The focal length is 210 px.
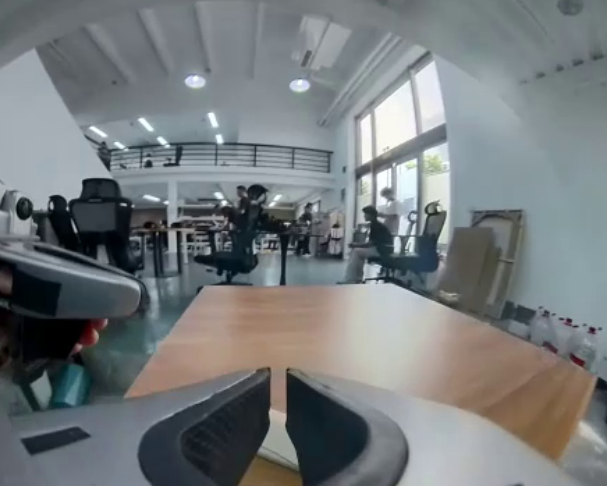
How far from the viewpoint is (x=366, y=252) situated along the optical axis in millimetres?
2967

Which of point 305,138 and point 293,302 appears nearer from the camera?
point 293,302

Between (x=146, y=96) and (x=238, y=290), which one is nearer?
(x=238, y=290)

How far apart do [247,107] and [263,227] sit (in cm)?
535.6

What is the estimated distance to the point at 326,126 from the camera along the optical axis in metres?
6.267

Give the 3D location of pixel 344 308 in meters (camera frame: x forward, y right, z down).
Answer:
(0.738, 0.153, 0.236)

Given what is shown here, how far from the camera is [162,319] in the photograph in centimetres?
151.4

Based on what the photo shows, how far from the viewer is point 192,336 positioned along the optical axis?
0.422 metres

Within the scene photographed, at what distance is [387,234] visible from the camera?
9.660ft

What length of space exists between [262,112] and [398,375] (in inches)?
272.79

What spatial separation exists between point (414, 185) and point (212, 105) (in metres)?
5.748

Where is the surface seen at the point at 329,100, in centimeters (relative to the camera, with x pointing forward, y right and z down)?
(594.4, 85.0, -436.5)

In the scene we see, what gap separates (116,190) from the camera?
1.195 meters

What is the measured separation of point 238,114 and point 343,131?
3.113 meters

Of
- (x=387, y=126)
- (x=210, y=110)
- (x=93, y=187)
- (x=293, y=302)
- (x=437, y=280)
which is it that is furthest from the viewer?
(x=210, y=110)

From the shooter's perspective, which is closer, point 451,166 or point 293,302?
point 293,302

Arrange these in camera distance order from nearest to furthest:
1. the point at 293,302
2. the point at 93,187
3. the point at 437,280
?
the point at 293,302 < the point at 93,187 < the point at 437,280

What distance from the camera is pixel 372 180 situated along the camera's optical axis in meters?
5.161

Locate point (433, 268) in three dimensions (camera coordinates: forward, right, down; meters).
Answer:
(2.218, 1.494, 0.253)

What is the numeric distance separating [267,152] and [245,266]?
16.612 ft

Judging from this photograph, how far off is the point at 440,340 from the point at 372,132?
18.730ft

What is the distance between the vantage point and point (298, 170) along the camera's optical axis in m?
6.285

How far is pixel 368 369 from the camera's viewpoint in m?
0.374
